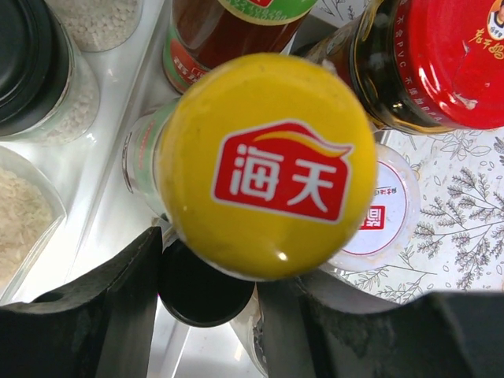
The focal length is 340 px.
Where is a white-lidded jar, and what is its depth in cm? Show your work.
Pixel: (381, 238)
Edges: (361, 270), (406, 162)
Apparent size = sqrt((406 - 361)^2 + (270 - 162)^2) = 117 px
Real size ≈ 5.5 cm
Depth = focal length * real size / apparent size = 340 * 5.5 / 117 = 16.0 cm
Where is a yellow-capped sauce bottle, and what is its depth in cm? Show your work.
Pixel: (249, 157)
Edges: (184, 241), (341, 81)
Apparent size = sqrt((341 - 184)^2 + (241 - 81)^2) = 224 px
Real size ≈ 3.3 cm
Depth = focal length * real size / apparent size = 340 * 3.3 / 224 = 5.0 cm
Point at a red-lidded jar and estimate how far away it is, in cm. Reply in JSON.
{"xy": [435, 59], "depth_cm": 11.1}
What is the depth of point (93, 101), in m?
0.206
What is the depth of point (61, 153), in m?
0.221
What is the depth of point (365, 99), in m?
0.145
